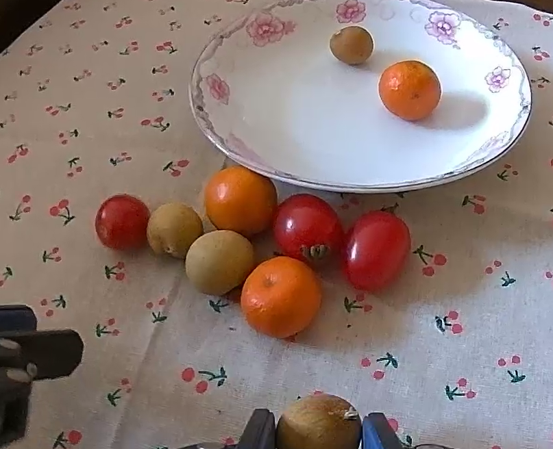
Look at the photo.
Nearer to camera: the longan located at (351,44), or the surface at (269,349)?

The surface at (269,349).

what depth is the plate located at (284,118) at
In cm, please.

Approx. 28.4 centimetres.

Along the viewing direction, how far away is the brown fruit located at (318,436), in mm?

Approx. 130 millimetres.

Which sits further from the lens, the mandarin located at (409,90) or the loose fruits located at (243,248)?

The mandarin.

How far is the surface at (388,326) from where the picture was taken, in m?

Approx. 0.211 metres.

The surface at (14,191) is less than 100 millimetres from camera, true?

Nope.

